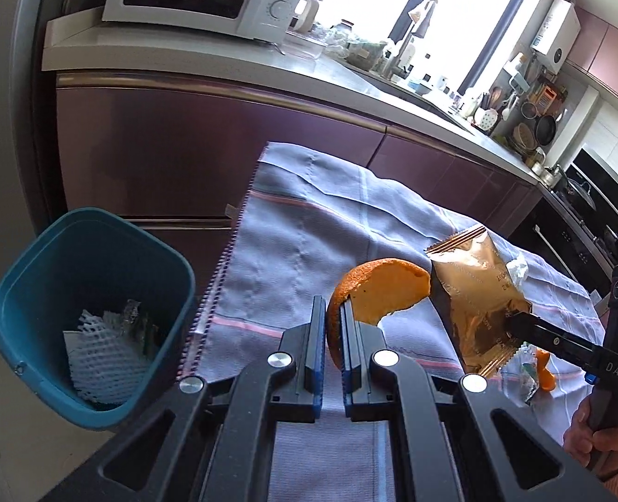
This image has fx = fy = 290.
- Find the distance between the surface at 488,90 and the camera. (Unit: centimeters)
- 131.6 centimeters
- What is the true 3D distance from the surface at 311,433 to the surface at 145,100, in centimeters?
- 50.4 centimeters
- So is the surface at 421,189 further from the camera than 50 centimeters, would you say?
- yes
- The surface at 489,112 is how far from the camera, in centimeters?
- 135.9 centimeters
